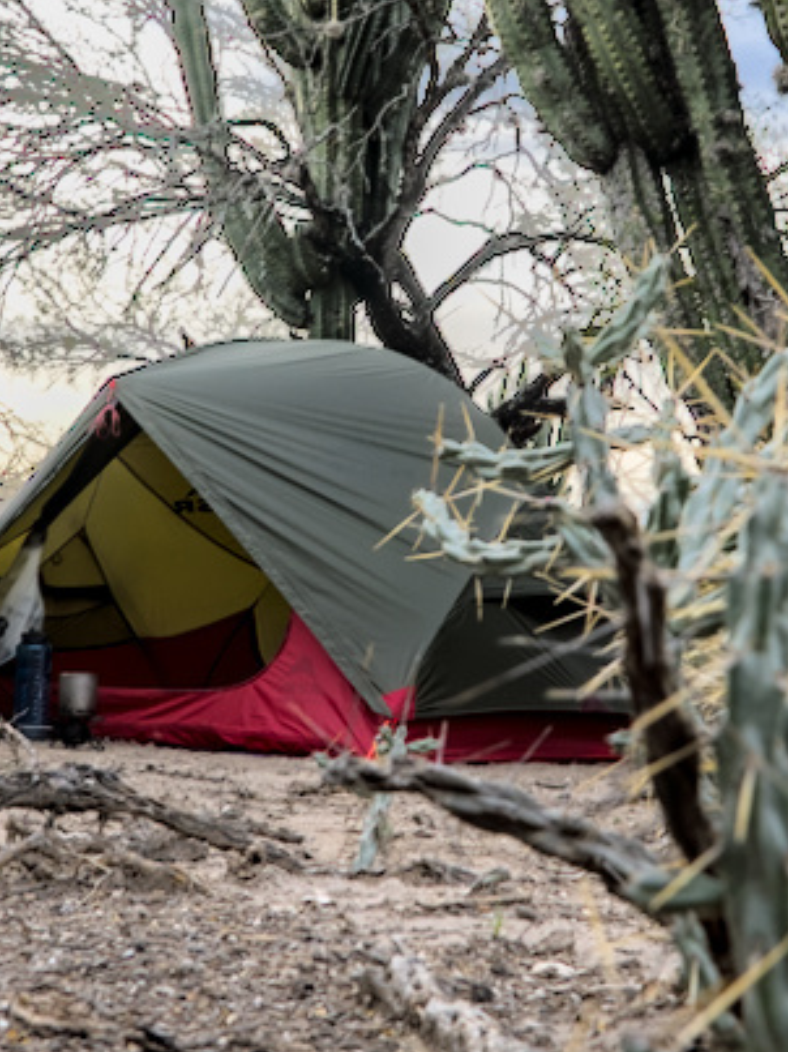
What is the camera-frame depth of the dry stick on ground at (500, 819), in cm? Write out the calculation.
Edges: (323, 767), (667, 912)
Actual span parallel to the image plane ~ 36.5 cm
Span in the image = sqrt((667 - 323)**2 + (912 - 767)**2) = 373 px
Focal length ~ 1580 px
Distance = focal length * actual span / span in the image = 1580 * 36.5 / 373 = 154.6 cm
